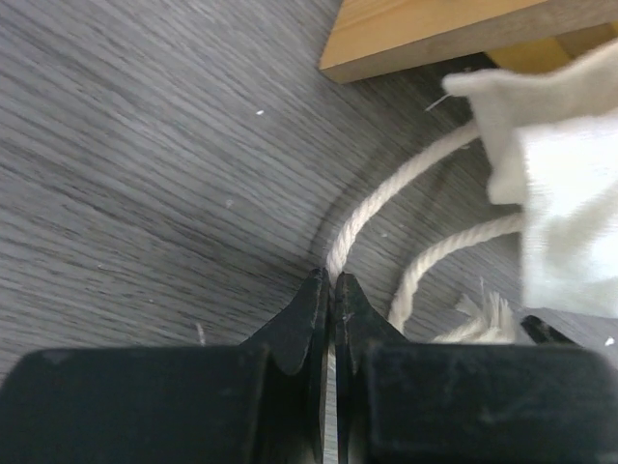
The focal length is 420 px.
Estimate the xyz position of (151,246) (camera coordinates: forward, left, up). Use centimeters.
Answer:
(12.5, 4.6, -0.4)

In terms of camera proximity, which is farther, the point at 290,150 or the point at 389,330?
the point at 290,150

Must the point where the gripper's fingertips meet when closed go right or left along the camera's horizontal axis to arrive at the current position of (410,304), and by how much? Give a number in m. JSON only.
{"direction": "right", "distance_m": 0.034}

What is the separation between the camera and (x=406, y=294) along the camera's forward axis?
16.8cm

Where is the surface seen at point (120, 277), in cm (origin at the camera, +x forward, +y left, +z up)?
(12.3, 5.4, -1.3)

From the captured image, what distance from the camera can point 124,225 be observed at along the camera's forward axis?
0.121 m

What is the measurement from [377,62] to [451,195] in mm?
82

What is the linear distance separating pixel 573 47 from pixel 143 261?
0.125 metres

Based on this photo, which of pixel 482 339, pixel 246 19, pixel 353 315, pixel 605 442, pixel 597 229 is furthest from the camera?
pixel 482 339

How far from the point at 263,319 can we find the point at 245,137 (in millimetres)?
62

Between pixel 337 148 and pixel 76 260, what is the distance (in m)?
0.088

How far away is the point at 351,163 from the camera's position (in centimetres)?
15.3

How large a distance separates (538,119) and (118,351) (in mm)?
103

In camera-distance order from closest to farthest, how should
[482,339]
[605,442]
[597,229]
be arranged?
[605,442], [597,229], [482,339]

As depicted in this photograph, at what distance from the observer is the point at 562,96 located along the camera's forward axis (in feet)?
0.301

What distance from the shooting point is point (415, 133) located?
0.165 meters

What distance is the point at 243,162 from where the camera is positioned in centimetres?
13.4

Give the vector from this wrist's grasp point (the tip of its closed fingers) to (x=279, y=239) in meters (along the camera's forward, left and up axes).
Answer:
(-0.005, 0.018, 0.016)

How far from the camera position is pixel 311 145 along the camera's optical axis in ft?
0.473

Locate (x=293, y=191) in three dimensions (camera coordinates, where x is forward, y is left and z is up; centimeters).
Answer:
(14.4, 0.5, 1.4)

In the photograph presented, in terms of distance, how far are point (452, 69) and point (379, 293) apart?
97 millimetres

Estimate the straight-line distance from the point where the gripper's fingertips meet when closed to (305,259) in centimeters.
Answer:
1.3

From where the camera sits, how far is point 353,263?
16.1 cm

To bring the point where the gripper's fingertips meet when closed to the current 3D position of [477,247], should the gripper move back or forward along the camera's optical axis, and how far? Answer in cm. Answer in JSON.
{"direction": "forward", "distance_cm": 4.4}

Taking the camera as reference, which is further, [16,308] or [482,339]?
[482,339]

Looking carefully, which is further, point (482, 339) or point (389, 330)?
point (482, 339)

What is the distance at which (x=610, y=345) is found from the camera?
278 millimetres
